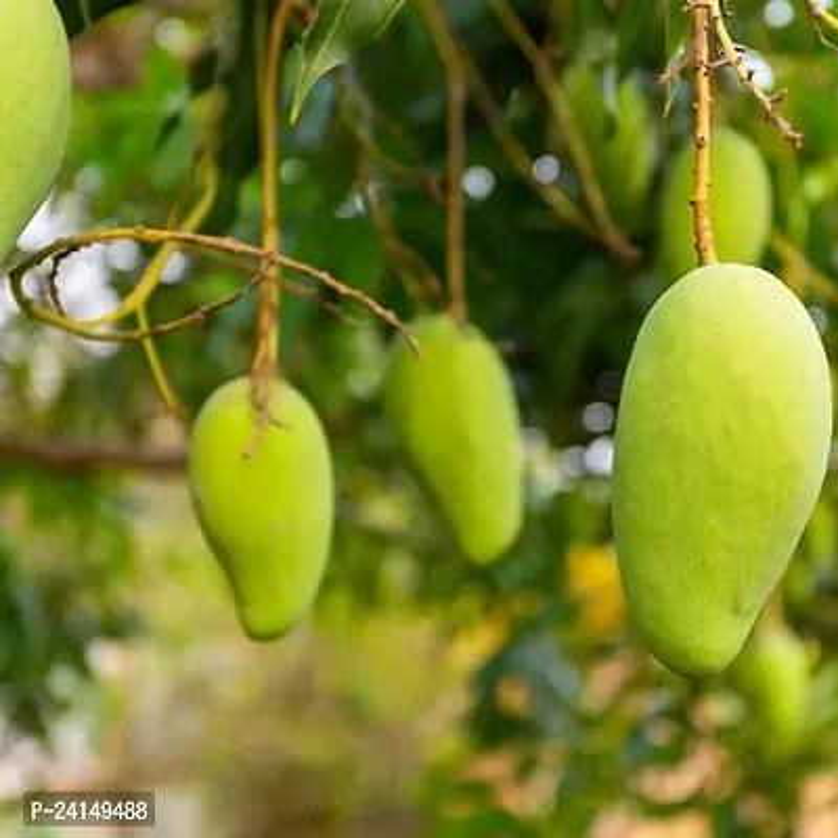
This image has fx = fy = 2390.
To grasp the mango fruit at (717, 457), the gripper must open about seven centimetres.
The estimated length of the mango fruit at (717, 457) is thirteen centimetres.
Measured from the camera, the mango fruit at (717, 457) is seventy-five centimetres away.
